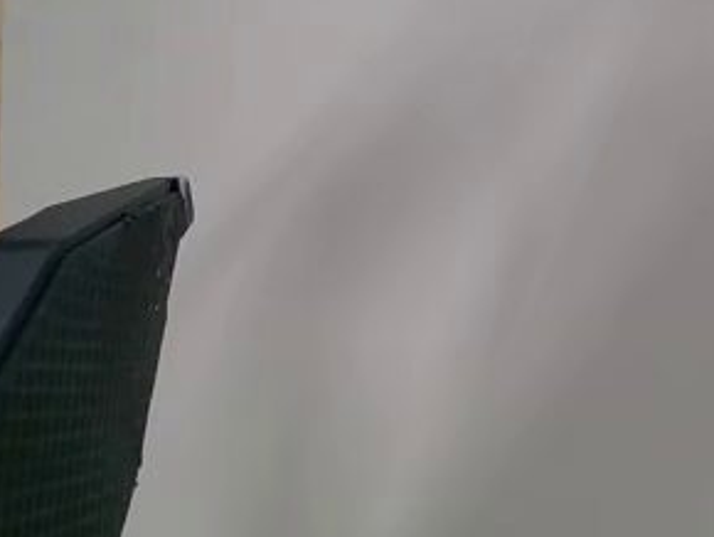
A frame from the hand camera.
deeper object, the surface at (225, 193) vs the surface at (483, 427) ... The surface at (225, 193).
sensor-to-surface at (321, 213) distance ... 18.3 cm.
the surface at (597, 8) depth estimate ... 21.3 cm.
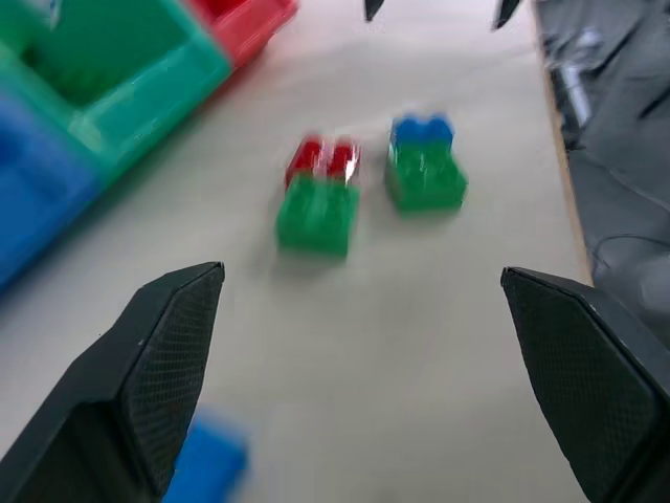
deeper object, the surface at (21, 73) vs the surface at (173, 31) ... The surface at (173, 31).
sensor-to-surface at (365, 296) distance ... 17.4 cm.
the surface at (159, 488) depth estimate ... 6.6 cm.
